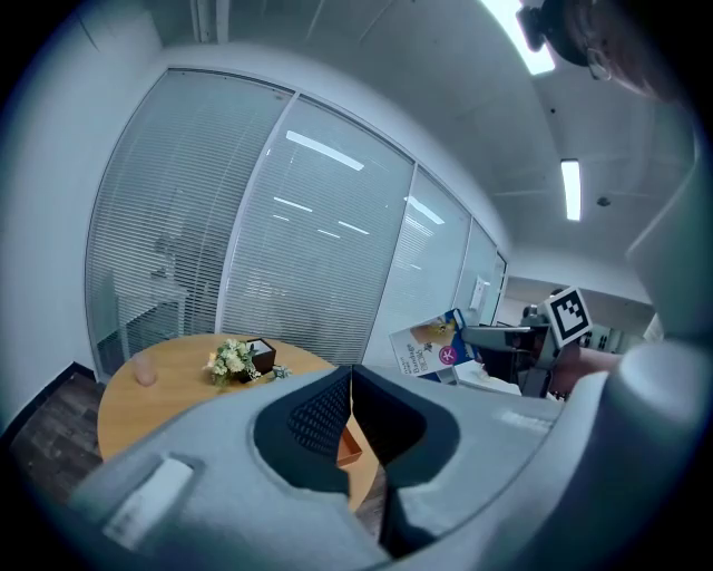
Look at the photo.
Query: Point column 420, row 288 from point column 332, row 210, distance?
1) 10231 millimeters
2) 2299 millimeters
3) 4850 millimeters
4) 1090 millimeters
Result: 4
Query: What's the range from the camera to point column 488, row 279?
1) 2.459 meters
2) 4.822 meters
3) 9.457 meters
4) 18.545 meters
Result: 1
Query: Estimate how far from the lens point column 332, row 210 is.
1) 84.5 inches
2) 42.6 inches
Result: 2
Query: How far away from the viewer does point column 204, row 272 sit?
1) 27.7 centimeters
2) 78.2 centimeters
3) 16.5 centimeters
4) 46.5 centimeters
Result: 2
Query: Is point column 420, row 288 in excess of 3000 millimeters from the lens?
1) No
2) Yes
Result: 1
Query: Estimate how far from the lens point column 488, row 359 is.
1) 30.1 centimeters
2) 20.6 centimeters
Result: 2
